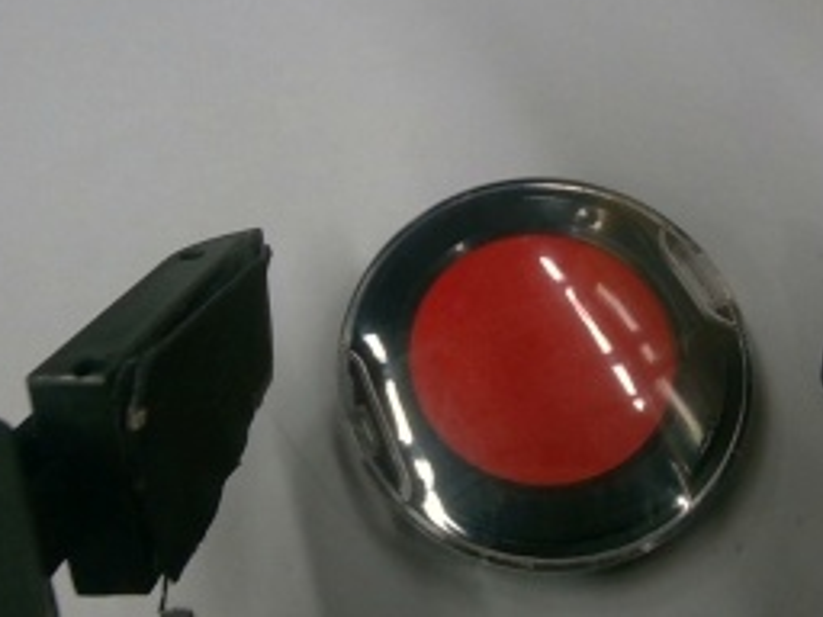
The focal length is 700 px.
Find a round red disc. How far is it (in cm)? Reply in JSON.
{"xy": [541, 351], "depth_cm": 10.5}
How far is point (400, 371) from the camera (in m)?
0.105
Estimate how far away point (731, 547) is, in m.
0.096
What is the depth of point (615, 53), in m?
0.148
